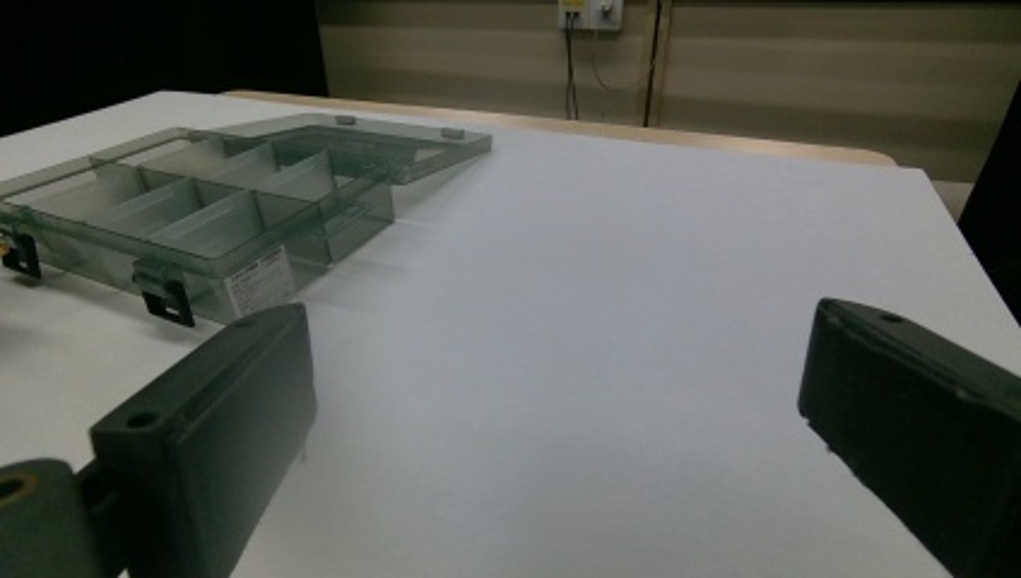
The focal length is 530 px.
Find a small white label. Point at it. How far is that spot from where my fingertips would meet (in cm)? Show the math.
Where the fingertips would meet: at (550, 319), depth ≈ 11.2 cm
Small white label: at (261, 285), depth ≈ 24.4 cm
Forward = object depth - fingertip depth = 24.4 - 11.2 = 13.2 cm
Right of the fingertips ≈ -12.5 cm
Down from the fingertips ≈ -0.8 cm
Total distance = √(forward² + right² + down²) = √(13.2² + (-12.5)² + (-0.8)²) = 18.2 cm
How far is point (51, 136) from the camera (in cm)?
50.0
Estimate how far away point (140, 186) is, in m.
0.320
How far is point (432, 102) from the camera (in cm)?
168.4
